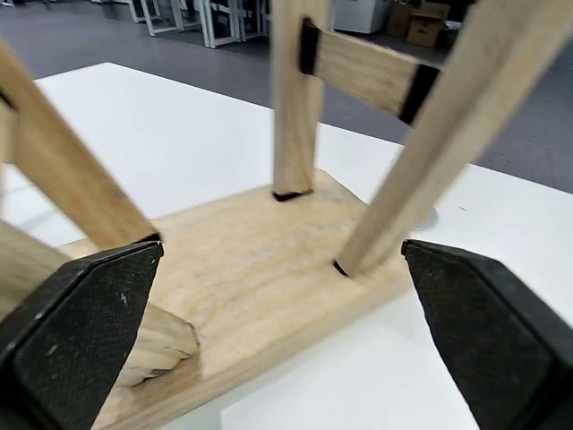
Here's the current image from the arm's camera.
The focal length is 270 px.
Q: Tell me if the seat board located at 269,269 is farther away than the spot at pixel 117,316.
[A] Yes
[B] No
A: A
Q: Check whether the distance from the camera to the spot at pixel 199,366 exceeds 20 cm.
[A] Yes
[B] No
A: B
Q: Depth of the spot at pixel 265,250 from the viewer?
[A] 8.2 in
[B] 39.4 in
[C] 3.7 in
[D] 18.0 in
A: A
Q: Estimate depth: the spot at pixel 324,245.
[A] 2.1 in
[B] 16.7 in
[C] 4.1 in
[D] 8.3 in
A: D
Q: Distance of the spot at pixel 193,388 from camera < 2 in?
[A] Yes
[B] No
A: B
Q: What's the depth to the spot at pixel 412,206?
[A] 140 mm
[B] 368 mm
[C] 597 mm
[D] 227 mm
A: A
